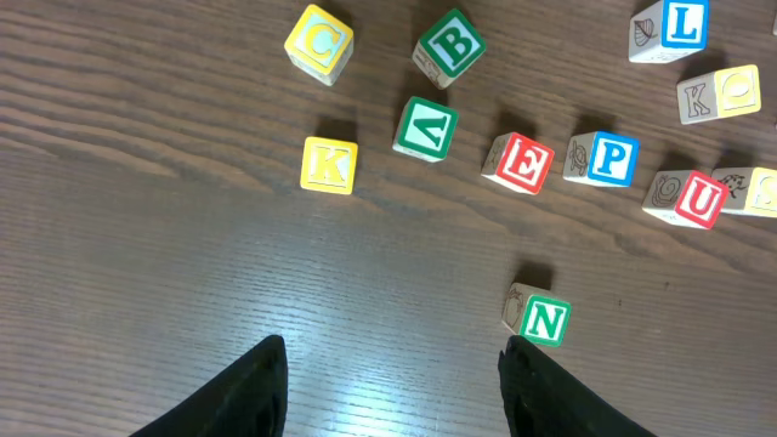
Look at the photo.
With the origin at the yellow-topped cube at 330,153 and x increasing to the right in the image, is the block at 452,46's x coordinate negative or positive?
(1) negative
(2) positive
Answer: 2
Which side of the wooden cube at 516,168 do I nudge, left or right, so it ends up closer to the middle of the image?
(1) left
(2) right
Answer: 2
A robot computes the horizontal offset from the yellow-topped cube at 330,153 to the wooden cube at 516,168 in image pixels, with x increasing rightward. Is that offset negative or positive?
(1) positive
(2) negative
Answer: 1
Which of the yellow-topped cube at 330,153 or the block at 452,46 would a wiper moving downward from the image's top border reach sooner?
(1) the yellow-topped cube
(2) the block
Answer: 2
